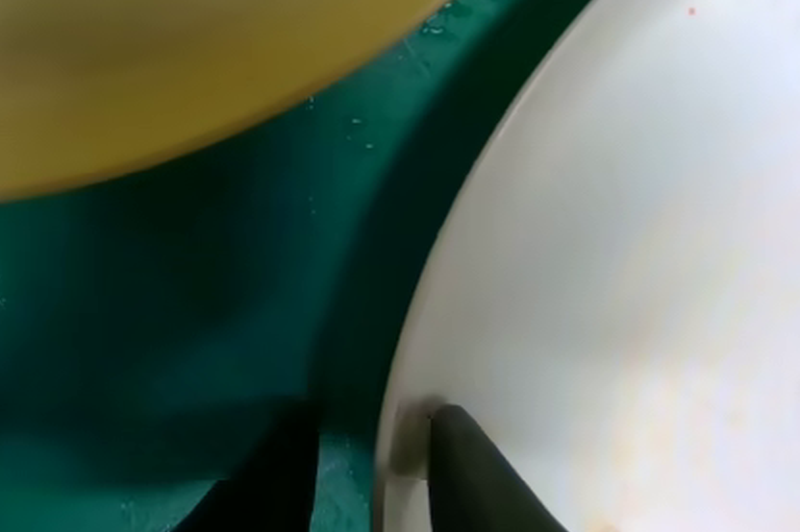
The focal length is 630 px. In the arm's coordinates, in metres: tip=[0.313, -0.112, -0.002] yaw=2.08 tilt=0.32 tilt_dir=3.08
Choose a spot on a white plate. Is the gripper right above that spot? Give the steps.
White plate: pixel (697, 319)
Spot straight below the gripper: (365, 427)
Error right in the image ≈ 0.057 m
Error up in the image ≈ 0.014 m
Image right, in the arm's axes = (cos(yaw), sin(yaw)) = (cos(2.08), sin(2.08)) = (-0.487, 0.873)
Image up, in the arm's axes = (-sin(yaw), cos(yaw)) = (-0.873, -0.487)
Move = error right · image right + error up · image up = 0.057 · (-0.487, 0.873) + 0.014 · (-0.873, -0.487) = (-0.040, 0.043) m
Goal = tip + move = (0.313, -0.112) + (-0.040, 0.043) = (0.273, -0.069) m
Distance to move = √((-0.040)² + 0.043²) = 0.059 m
Lined up (within 0.02 m)? 0.059 ≥ 0.02, so no
